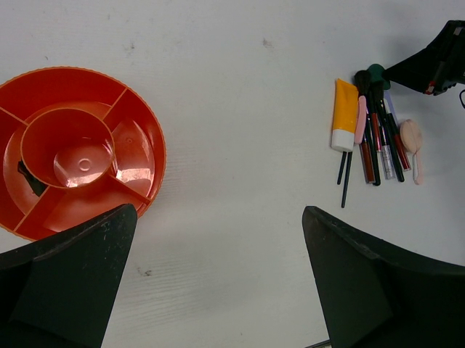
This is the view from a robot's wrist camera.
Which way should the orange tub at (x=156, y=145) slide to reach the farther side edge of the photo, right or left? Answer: right
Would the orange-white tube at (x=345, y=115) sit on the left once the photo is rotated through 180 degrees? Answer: yes
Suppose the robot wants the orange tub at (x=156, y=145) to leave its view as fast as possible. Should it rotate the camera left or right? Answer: right
